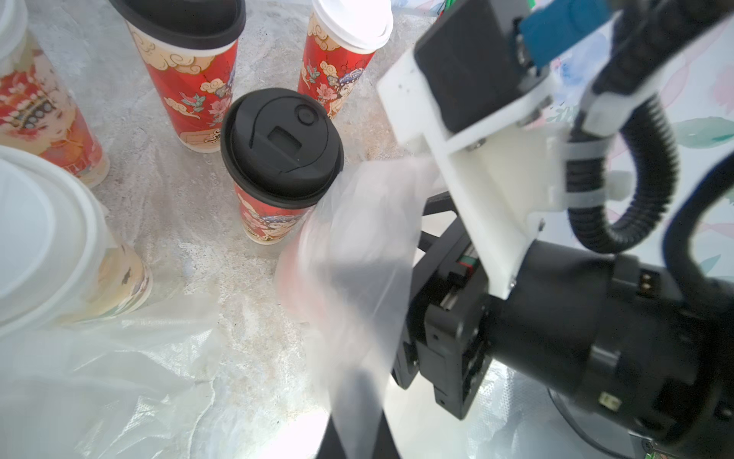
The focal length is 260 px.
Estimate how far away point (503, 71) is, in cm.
6.5
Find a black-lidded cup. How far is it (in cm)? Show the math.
Location: (281, 142)
Edge pixels: (232, 177), (341, 143)
Size in pixels = sqrt((341 - 232)^2 + (177 - 143)^2) = 114 px
True size ≈ 8.0 cm
Depth = focal length * true size / size in pixels = 260 * 8.0 / 114 = 18.2 cm
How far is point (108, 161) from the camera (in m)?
0.274
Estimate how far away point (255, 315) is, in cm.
30.4
